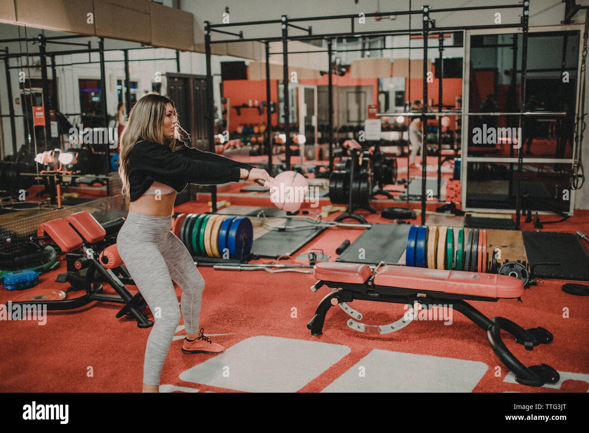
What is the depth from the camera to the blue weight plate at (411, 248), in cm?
447.7
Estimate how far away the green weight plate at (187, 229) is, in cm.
525.8
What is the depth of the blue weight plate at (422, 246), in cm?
444.1
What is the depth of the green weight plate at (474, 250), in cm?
423.8
